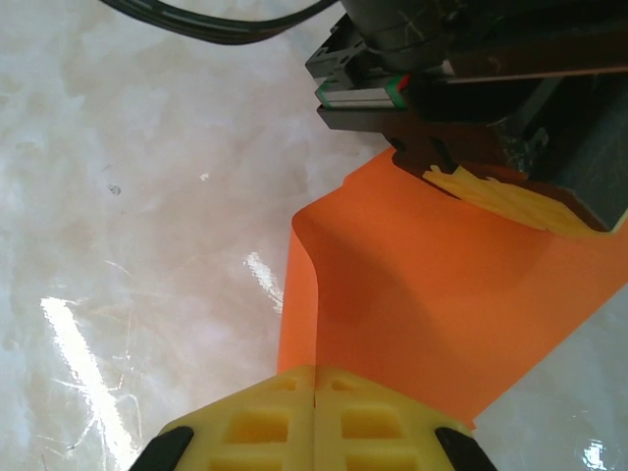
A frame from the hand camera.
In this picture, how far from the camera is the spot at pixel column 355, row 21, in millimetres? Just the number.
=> 84
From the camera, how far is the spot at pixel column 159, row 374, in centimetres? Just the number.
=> 13.6
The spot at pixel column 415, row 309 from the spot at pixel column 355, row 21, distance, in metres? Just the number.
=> 0.098
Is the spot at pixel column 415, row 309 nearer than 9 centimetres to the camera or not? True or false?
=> false
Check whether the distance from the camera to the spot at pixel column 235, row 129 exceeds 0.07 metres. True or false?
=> true
